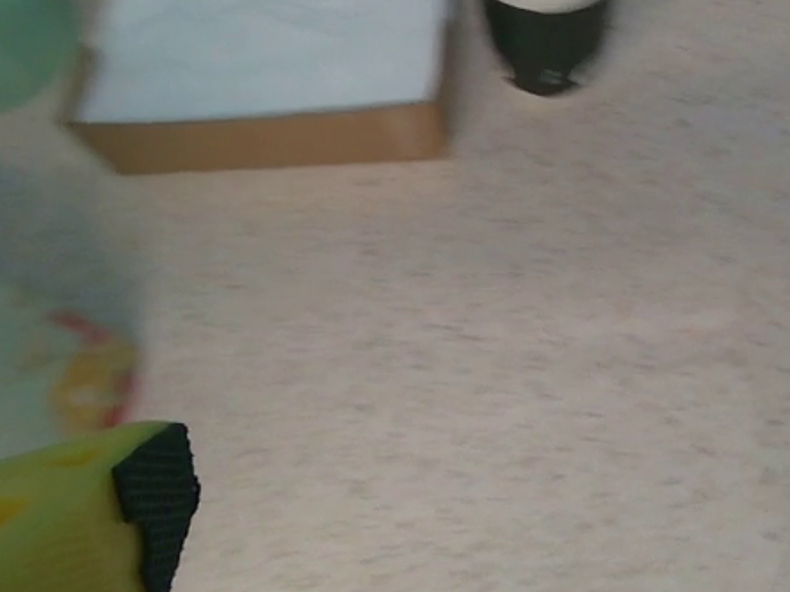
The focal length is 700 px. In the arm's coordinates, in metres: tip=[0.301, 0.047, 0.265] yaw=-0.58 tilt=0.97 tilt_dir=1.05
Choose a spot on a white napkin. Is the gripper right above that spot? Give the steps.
White napkin: at (262, 2)
Going straight down, the gripper lands at: (549, 544)
Offset right in the image: about -0.156 m
Offset up in the image: about 0.291 m
Image right, in the arm's axes = (cos(yaw), sin(yaw)) = (cos(-0.58), sin(-0.58)) = (0.836, -0.548)
Image up, in the arm's axes = (-sin(yaw), cos(yaw)) = (0.548, 0.836)
Move = offset right * image right + offset up * image up = -0.156 * (0.836, -0.548) + 0.291 * (0.548, 0.836) = (0.029, 0.329) m
New position = tip + move = (0.301, 0.047) + (0.029, 0.329) = (0.330, 0.376) m
Distance to move = sqrt(0.029^2 + 0.329^2) = 0.330 m
Lined up (within 0.02 m)? 0.330 >= 0.02, so no
